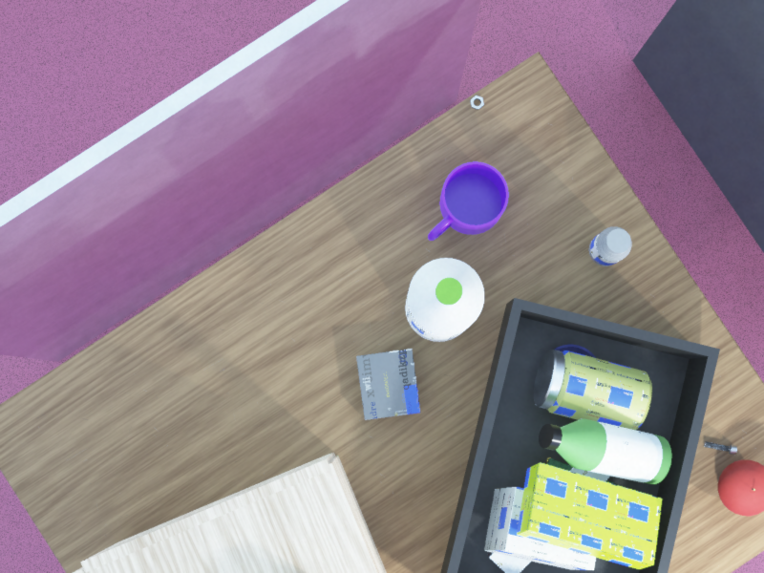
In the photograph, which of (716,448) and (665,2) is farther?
(665,2)

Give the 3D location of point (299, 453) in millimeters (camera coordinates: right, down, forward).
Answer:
(-107, 216, 2004)

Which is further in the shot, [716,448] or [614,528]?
[716,448]

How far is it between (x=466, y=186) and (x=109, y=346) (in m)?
0.512

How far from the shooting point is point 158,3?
2989 millimetres

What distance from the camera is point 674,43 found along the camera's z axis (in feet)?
8.785

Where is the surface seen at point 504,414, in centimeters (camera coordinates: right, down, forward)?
(15.9, 16.7, 200.5)

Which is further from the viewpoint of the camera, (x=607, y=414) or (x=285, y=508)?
(x=607, y=414)

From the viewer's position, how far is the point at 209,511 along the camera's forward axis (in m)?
1.747

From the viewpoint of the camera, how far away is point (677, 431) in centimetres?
196.8

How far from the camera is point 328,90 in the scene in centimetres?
215.8

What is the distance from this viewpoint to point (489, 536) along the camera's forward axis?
1913mm

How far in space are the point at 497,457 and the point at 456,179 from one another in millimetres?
368

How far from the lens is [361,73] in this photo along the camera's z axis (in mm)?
2189

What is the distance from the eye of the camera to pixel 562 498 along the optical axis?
1849mm

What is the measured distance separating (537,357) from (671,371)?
176 millimetres

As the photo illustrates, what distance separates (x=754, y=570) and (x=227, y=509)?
148.2 centimetres
